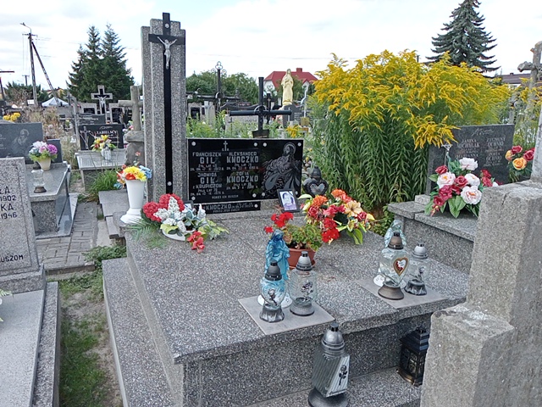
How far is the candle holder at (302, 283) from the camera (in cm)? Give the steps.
Opposite edges: (302, 251), (302, 316)
Real size ≈ 29.5 cm
Apparent size = 316 − 251 = 65 px
Focal length ≈ 440 px
Distance from the camera = focal length × real size ÷ apparent size = 440 × 29.5 ÷ 65 = 199.7 cm
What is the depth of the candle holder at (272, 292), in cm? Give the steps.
Opposite edges: (273, 262), (272, 323)
Real size ≈ 27.2 cm
Apparent size = √((273 − 272)² + (323 − 262)²) = 61 px
Distance from the camera = focal length × real size ÷ apparent size = 440 × 27.2 ÷ 61 = 196.2 cm
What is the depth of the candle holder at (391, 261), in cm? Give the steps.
Opposite edges: (398, 231), (389, 300)
Real size ≈ 34.2 cm
Apparent size = √((398 − 389)² + (300 − 231)²) = 70 px
Distance from the camera = focal length × real size ÷ apparent size = 440 × 34.2 ÷ 70 = 215.0 cm
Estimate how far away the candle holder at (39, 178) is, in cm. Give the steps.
Opposite edges: (36, 163), (40, 193)
Real size ≈ 30.9 cm
Apparent size = √((40 − 36)² + (193 − 163)²) = 30 px
Distance from the camera = focal length × real size ÷ apparent size = 440 × 30.9 ÷ 30 = 453.2 cm
